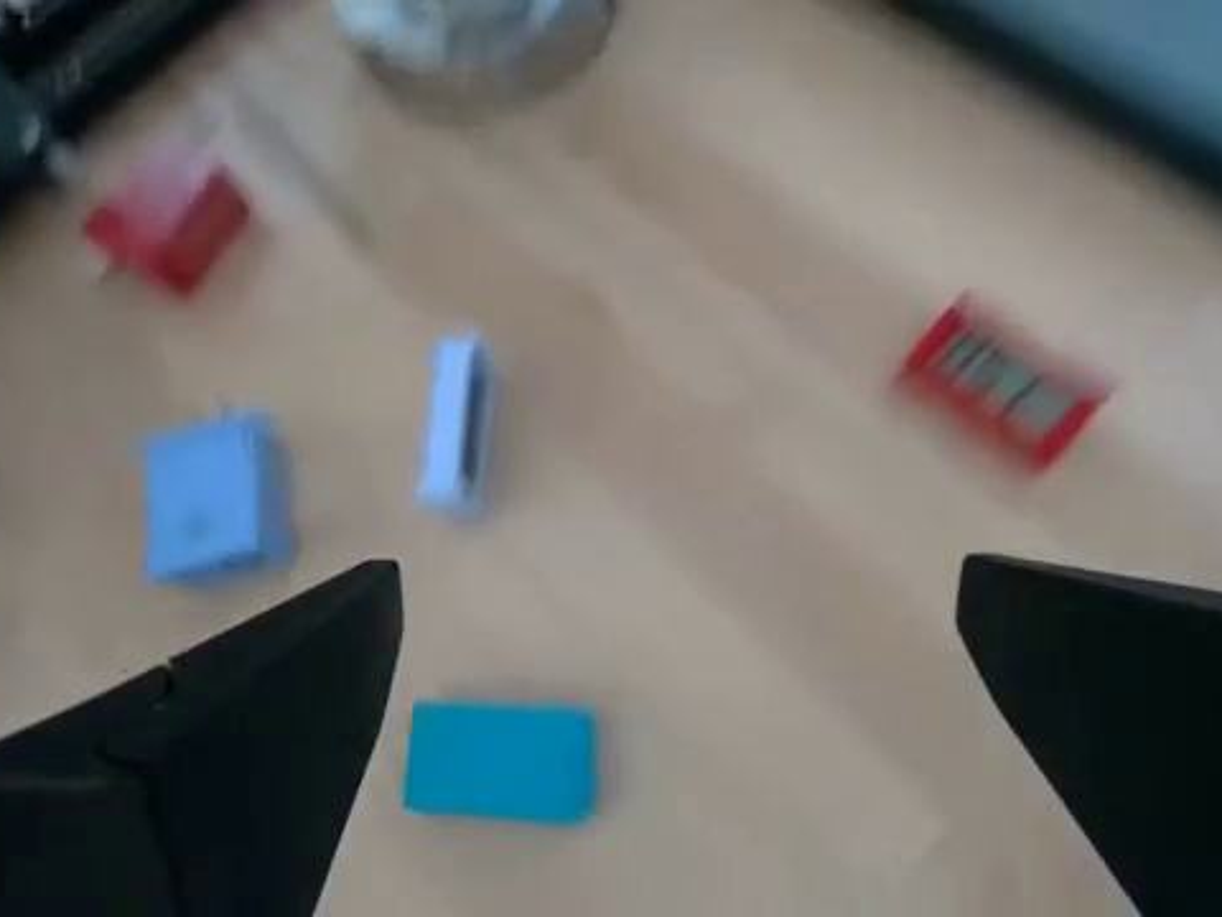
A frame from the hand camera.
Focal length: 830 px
Determine whether the red block seen at (161, 227) or the blue block seen at (500, 755) is closer to the camera.

The nearer to the camera, of the red block seen at (161, 227) and the blue block seen at (500, 755), is the blue block.

How wide should I open the fingers to get around the blue block seen at (500, 755) (m)?

The physical width of the blue block seen at (500, 755) comes out to 0.036 meters.

How wide should I open the fingers to get around the red block seen at (161, 227) (m)?

The red block seen at (161, 227) is roughly 0.060 meters across.

How long is the blue block seen at (500, 755) in actual size (m)?

At its longest, the blue block seen at (500, 755) measures roughly 0.062 meters.

Between the blue block seen at (500, 755) and the red block seen at (161, 227), how far is it (m)?

Measured point to point, the red block seen at (161, 227) and the blue block seen at (500, 755) are 0.259 meters apart.

